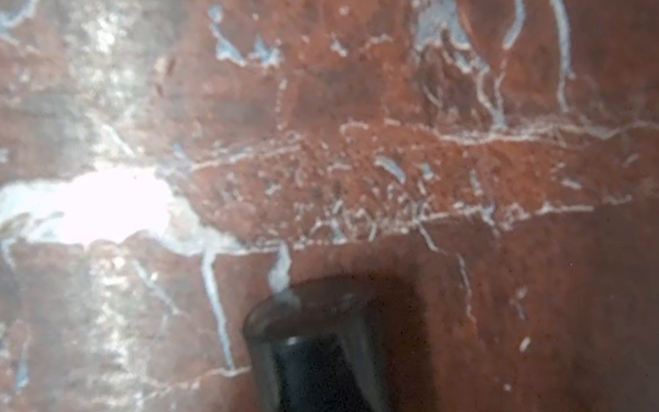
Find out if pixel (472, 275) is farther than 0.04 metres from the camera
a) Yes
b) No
a
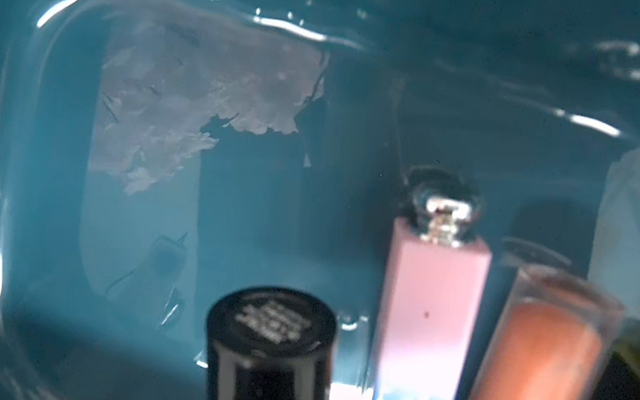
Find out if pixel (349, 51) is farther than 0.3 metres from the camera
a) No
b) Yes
a
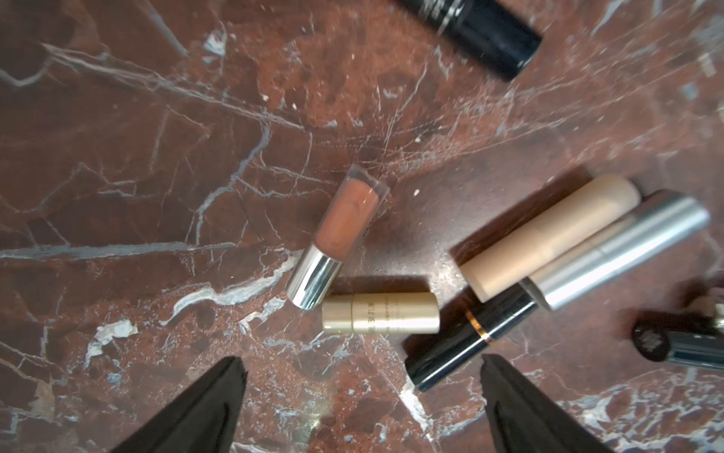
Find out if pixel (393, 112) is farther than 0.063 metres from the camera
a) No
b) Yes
b
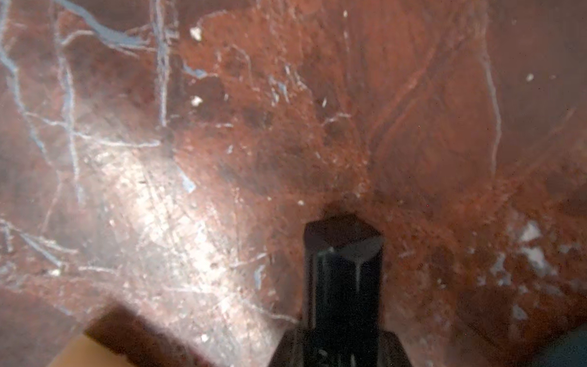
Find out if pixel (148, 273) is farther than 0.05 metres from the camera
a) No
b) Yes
b
